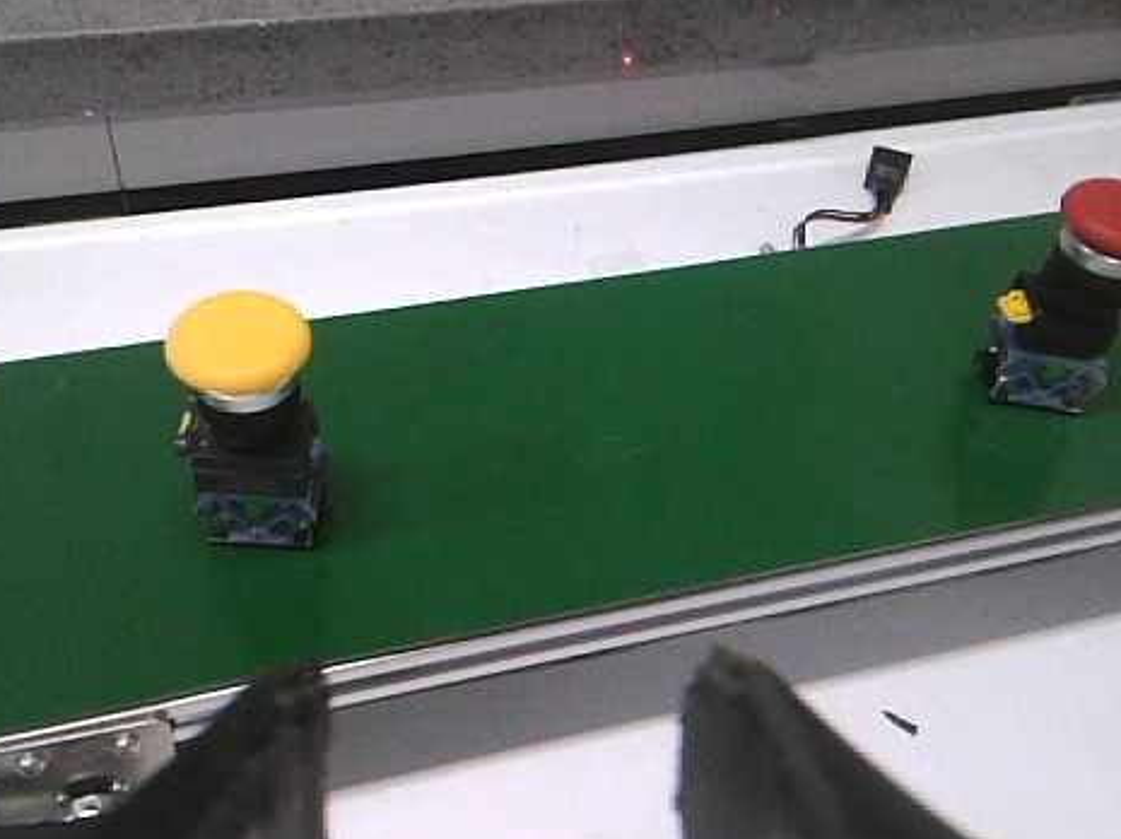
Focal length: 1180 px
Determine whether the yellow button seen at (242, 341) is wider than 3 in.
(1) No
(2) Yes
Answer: (1) No
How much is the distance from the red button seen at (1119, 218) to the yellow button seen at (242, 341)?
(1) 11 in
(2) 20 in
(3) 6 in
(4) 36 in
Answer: (1) 11 in
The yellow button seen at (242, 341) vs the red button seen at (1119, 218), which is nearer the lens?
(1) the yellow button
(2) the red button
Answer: (1) the yellow button
